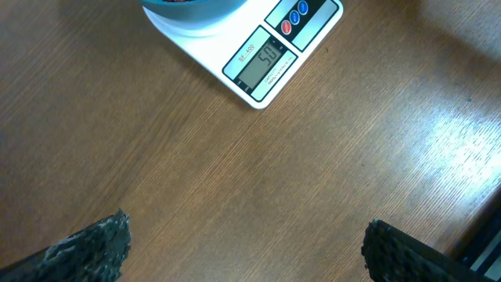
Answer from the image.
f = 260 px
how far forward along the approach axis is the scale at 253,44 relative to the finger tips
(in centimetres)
22.7 centimetres
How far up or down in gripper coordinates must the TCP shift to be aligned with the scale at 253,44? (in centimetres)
up by 4.5 centimetres
